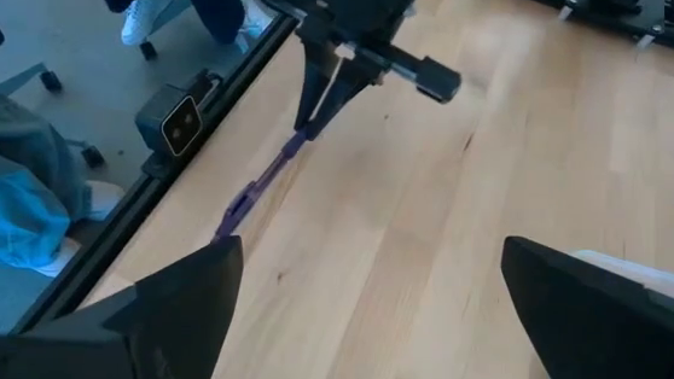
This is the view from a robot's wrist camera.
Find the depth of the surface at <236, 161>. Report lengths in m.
0.369 meters
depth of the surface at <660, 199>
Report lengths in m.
0.396 meters
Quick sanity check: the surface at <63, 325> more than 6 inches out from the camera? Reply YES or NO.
NO
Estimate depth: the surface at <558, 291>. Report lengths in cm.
8.1 centimeters
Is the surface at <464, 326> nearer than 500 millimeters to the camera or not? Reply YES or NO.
YES
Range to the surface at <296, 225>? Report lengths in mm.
342 millimeters
